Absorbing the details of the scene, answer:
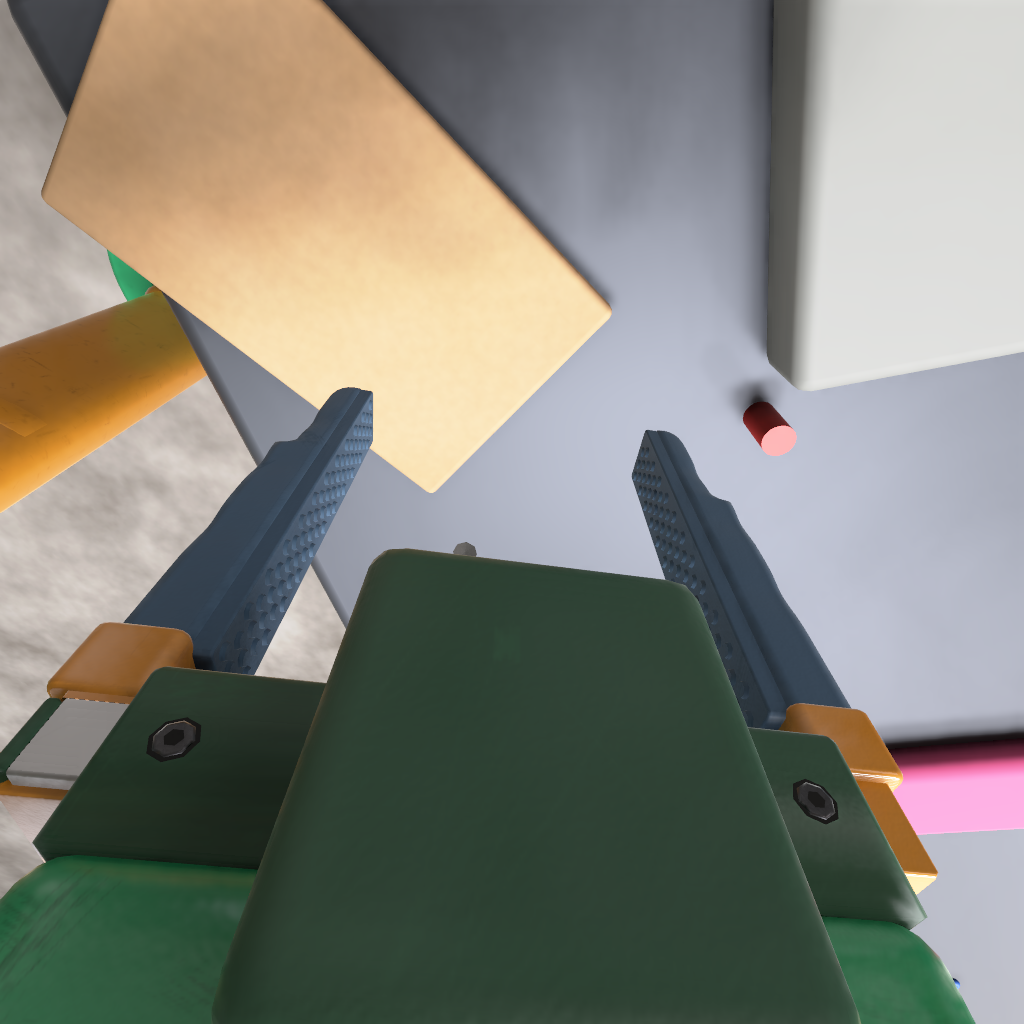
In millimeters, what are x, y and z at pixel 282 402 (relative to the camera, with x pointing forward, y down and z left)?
(298, -60, 125)

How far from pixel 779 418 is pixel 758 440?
1.4 cm

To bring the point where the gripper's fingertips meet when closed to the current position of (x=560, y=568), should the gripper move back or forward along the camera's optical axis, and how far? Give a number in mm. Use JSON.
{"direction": "back", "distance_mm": 115}

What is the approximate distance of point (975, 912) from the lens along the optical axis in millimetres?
581

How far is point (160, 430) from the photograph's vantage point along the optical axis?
127.5 centimetres

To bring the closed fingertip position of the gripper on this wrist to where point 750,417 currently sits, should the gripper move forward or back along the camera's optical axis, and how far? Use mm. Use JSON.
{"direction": "forward", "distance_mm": 113}

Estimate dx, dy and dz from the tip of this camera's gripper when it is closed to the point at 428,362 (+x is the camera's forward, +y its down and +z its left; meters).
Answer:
(0.103, -0.050, 0.040)

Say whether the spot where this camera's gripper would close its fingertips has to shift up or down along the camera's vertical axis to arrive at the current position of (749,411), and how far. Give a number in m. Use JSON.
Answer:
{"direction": "up", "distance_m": 0.029}

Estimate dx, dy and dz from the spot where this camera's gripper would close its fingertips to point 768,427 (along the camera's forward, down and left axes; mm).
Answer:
(96, -17, -124)

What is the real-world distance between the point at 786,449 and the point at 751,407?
3.1 cm

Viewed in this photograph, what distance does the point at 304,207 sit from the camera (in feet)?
0.771

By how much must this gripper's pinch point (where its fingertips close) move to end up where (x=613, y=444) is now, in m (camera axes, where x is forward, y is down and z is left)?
(0.135, -0.014, -0.057)

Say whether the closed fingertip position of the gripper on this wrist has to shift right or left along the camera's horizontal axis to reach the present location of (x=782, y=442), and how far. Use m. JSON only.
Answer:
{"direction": "right", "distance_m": 0.132}

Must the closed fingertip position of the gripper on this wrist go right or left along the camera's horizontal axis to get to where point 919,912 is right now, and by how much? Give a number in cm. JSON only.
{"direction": "right", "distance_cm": 3.9}

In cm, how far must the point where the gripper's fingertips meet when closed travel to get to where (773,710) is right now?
10.8

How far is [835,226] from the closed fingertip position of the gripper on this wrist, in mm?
148

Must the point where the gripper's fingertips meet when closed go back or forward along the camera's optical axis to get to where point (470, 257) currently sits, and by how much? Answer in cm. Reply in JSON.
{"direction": "forward", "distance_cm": 7.5}

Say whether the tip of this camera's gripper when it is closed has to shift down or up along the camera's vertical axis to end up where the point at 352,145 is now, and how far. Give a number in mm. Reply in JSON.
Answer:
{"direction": "up", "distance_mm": 125}

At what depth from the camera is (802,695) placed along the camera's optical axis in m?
0.084

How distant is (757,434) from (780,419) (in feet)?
0.040
